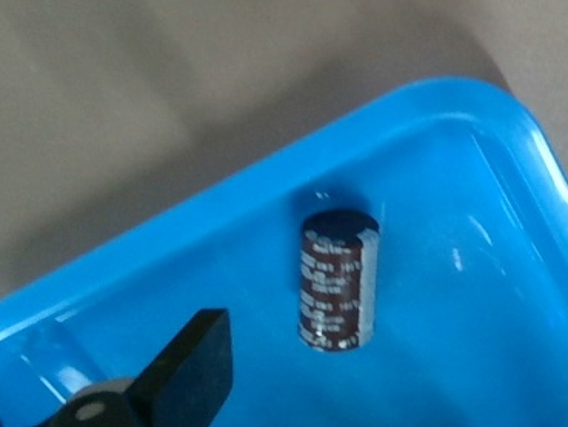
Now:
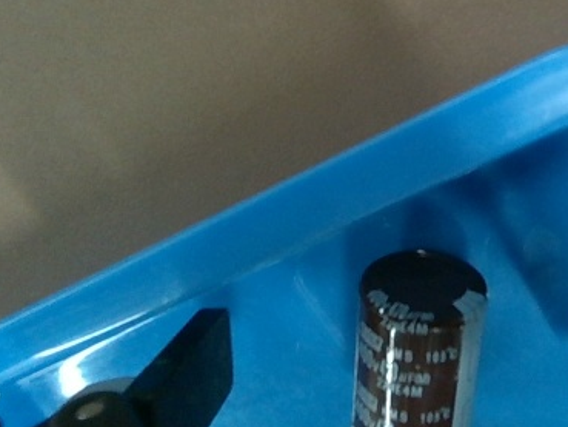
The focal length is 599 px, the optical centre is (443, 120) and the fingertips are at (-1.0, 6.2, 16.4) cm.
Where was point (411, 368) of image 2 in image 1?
[333, 275]
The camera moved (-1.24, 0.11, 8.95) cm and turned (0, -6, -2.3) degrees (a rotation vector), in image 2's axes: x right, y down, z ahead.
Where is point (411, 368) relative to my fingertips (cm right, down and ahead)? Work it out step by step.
Match in image 1: (333, 275)
Lens distortion: small
Without the rotation = (333, 275) rotated by (0, 6, 2.3) degrees = (391, 270)
Shift in y = 270 - 368 = -98 px
Pixels from centre = 270 - 120 = 150 px
Depth = (focal length × move down - pixels from centre × move ahead) / shift = (599 × 0.11 - 150 × 8.95) / (-98) = (65.89 - 1342.5) / (-98) = -1276.61 / (-98) = 13.0 cm
Right of the camera = (x - centre x) × depth / focal length = (411 - 443) × 13.0 / 599 = -0.7 cm
Down from the camera = (y - centre y) × depth / focal length = (368 - 120) × 13.0 / 599 = 5.4 cm
From the fingertips = (right, down, depth) - fingertips = (-0.7, 5.4, 13.0) - (-1.0, 6.2, 16.4) = (0.3, -0.8, -3.4) cm
If I closed now, would that point be between the fingertips? maybe
